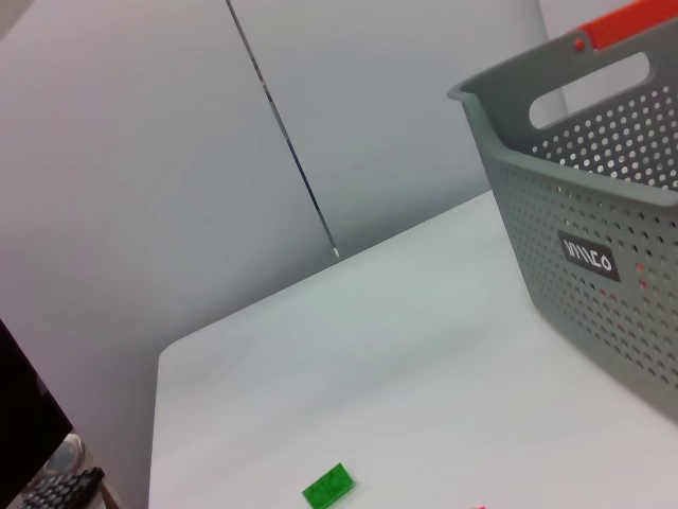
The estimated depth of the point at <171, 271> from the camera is 77 cm.
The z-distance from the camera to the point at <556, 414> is 41 cm.
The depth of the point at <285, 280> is 81 cm.
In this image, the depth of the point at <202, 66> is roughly 71 cm.
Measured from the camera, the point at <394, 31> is 75 cm away.
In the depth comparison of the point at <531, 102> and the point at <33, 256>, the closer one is the point at <531, 102>.
